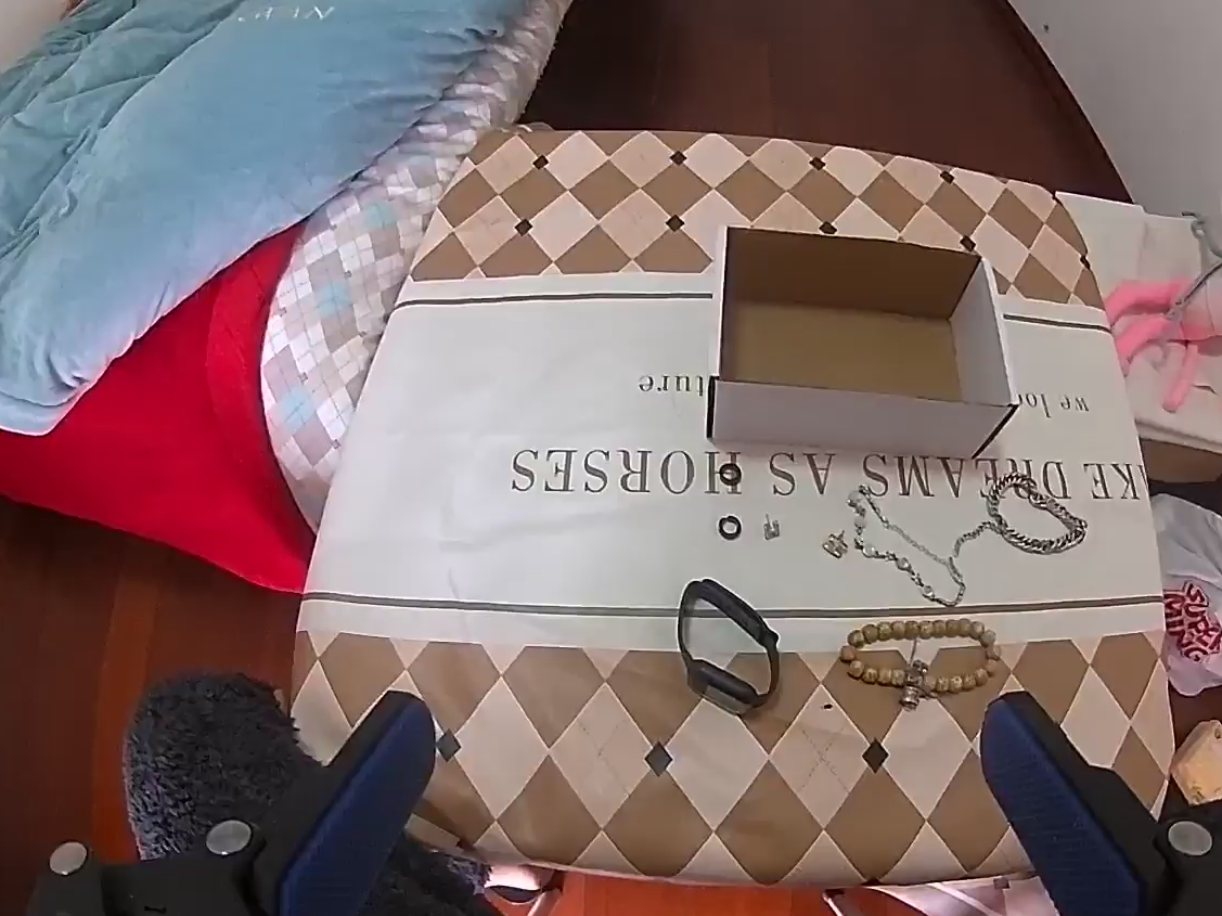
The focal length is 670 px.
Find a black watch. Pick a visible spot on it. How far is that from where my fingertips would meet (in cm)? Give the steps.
Where the fingertips would meet: pixel (702, 675), depth ≈ 13.1 cm
Black watch: pixel (707, 678), depth ≈ 35.5 cm
Ahead = object depth - fingertip depth = 35.5 - 13.1 = 22.4 cm
Right of the fingertips ≈ 0.2 cm
Down from the fingertips ≈ 6.1 cm
Total distance = sqrt(ahead^2 + right^2 + down^2) = sqrt(22.4^2 + 0.2^2 + 6.1^2) = 23.2 cm
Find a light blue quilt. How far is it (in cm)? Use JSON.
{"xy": [279, 37], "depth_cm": 36.1}
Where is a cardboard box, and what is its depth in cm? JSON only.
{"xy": [846, 345], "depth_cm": 44.7}
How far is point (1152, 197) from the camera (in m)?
0.990
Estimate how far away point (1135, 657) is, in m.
0.369
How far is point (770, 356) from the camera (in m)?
0.442
